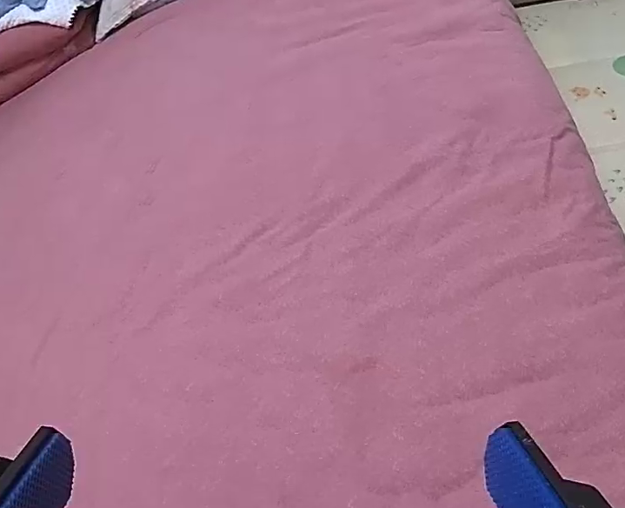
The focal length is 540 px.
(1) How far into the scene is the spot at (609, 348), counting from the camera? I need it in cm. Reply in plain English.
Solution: The spot at (609, 348) sits 46cm from the camera.
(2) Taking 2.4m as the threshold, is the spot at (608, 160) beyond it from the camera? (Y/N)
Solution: N
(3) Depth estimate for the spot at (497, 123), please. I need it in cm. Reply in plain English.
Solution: The spot at (497, 123) is at a depth of 67cm.
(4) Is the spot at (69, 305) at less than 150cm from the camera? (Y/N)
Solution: Y
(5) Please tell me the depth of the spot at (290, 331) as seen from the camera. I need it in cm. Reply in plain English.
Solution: The camera is separated from the spot at (290, 331) by 60cm.
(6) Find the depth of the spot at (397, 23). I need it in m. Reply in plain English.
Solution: The spot at (397, 23) is at a depth of 0.90m.
